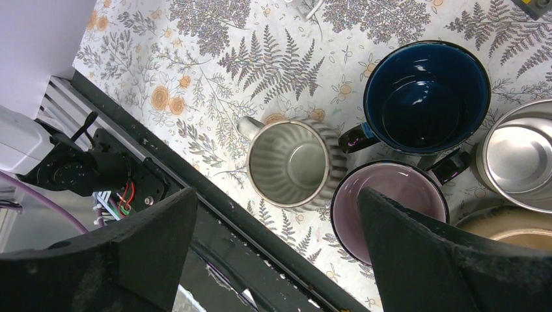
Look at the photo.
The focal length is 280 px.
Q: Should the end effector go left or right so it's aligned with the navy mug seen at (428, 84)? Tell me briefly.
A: Hmm, right.
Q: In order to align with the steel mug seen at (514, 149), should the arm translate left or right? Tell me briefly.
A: Right, judging by the image.
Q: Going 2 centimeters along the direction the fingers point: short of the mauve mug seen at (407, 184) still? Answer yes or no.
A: Yes
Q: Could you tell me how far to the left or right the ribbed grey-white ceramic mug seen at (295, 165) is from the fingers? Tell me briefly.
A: Best guess: 2.2 centimeters to the right.
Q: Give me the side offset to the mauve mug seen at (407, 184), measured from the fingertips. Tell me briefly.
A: Best guess: 10.6 centimeters to the right.
